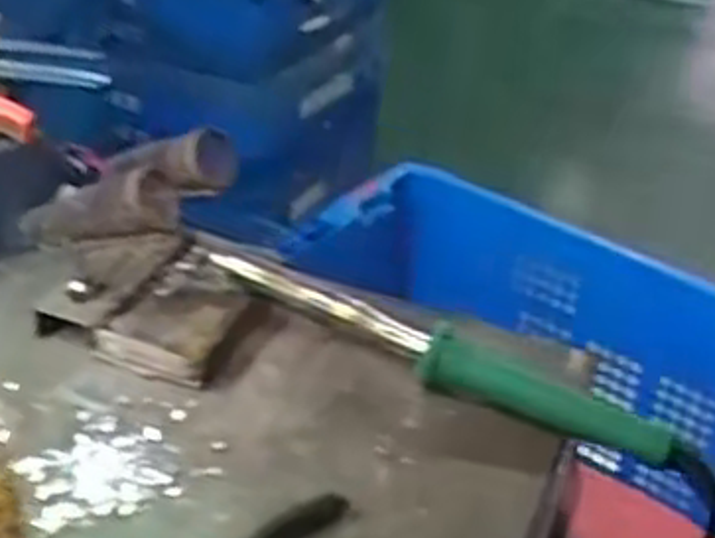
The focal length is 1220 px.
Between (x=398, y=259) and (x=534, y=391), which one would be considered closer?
(x=534, y=391)

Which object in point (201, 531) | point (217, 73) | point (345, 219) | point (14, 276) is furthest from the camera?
point (217, 73)

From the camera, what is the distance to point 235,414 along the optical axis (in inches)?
24.50

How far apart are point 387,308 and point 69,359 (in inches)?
6.88

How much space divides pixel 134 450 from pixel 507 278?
2.199 feet

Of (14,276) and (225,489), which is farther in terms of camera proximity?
(14,276)

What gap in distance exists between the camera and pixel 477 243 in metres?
1.214

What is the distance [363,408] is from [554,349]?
4.56 inches

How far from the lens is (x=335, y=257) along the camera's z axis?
3.869ft

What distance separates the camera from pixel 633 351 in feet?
3.898

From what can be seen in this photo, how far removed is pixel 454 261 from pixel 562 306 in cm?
11.4

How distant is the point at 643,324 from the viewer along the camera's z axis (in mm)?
1174

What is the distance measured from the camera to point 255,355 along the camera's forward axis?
663 mm

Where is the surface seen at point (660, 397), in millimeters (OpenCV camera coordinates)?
(289, 122, 1193)

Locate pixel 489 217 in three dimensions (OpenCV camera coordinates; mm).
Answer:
(130, -51, 1210)

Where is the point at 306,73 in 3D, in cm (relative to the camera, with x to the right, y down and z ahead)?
(-8.0, -30.5, 189.2)

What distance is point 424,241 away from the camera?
3.995ft

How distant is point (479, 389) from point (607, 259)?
573 millimetres

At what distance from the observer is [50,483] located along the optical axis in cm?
57.0

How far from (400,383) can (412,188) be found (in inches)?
23.51

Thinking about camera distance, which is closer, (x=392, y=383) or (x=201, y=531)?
(x=201, y=531)

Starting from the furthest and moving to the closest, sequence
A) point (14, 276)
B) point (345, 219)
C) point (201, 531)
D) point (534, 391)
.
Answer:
point (345, 219) → point (14, 276) → point (534, 391) → point (201, 531)

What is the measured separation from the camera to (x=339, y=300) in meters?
0.660
